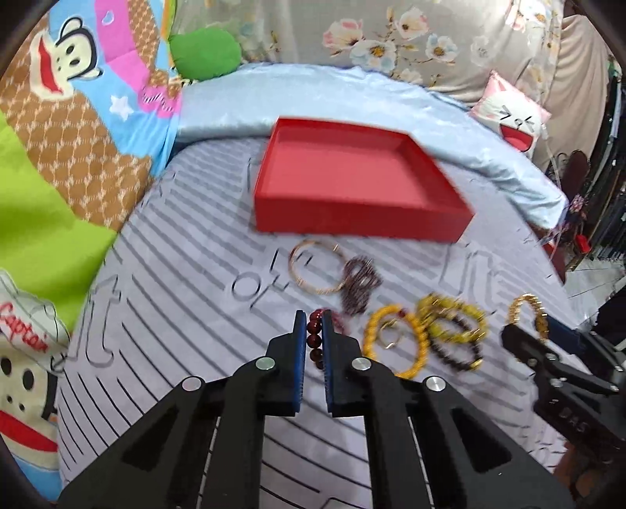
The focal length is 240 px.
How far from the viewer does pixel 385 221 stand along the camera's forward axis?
9.24 inches

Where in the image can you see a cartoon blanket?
(59, 137)

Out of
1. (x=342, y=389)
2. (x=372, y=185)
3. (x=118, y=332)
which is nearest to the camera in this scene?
(x=342, y=389)

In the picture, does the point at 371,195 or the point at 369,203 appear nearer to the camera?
the point at 369,203

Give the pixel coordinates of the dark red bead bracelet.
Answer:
(315, 341)

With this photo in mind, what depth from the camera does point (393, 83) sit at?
81.9 centimetres

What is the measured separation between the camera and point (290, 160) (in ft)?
1.14

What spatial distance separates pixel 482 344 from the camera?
0.18 m

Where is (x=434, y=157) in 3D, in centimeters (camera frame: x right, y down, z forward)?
(25.3, -20.2, 42.9)

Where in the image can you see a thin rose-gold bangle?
[317, 266]

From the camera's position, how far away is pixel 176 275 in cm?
20.2

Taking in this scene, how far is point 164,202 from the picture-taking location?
266 mm

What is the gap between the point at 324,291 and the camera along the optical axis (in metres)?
0.21

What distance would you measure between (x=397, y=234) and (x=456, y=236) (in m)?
0.08

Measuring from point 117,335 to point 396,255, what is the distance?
286mm

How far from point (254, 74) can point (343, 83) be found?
34.4cm

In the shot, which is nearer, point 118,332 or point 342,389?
point 342,389

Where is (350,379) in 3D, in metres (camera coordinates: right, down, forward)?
(0.012, 0.039, 0.068)

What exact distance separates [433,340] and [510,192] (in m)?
0.55

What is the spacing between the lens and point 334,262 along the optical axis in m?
0.23
